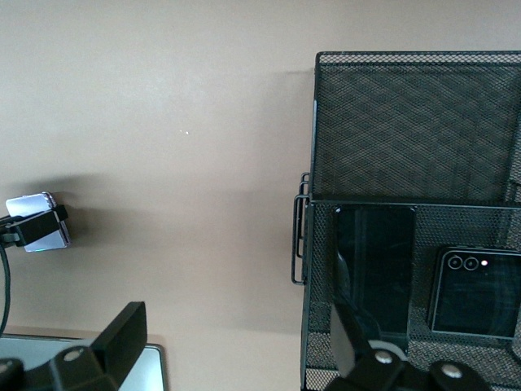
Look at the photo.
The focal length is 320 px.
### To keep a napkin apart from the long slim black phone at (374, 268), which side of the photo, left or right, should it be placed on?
left

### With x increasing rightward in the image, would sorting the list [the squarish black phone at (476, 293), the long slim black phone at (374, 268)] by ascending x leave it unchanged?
no

